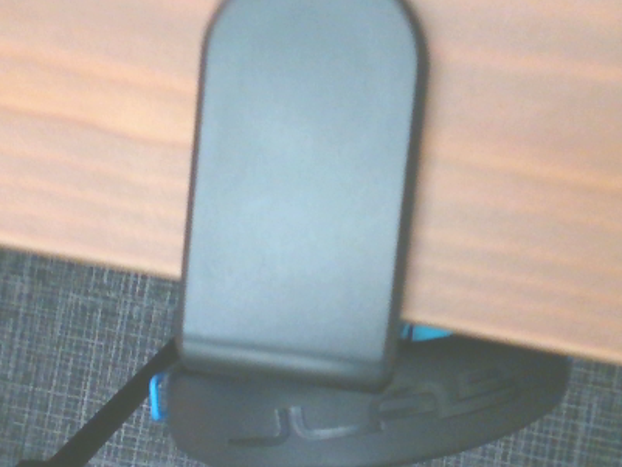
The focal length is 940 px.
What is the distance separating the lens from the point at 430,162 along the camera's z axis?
165 mm

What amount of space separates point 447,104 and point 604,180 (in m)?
0.03

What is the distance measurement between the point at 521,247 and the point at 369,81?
1.53 inches

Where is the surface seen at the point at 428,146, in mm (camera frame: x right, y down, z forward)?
(21, -15, 165)

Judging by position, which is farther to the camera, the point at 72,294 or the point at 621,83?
the point at 72,294

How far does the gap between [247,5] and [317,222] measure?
4.0cm

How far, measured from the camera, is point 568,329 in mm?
164

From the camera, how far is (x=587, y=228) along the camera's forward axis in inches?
6.33

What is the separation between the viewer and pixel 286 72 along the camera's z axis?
164 millimetres

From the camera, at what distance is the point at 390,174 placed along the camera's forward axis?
162 mm

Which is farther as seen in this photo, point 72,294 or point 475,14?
point 72,294

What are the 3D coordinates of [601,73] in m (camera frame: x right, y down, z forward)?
(0.048, -0.027, 0.157)

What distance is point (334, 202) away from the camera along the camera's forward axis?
6.47 inches

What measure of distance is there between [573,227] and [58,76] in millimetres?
96

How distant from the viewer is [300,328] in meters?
0.17

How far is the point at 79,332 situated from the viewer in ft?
2.84

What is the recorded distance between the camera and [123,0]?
169 millimetres

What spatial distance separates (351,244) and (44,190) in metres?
0.06

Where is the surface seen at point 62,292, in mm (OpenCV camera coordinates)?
(-228, 54, 864)

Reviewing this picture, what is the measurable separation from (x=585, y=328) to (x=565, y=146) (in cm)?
3.1

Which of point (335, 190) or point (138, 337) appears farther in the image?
point (138, 337)
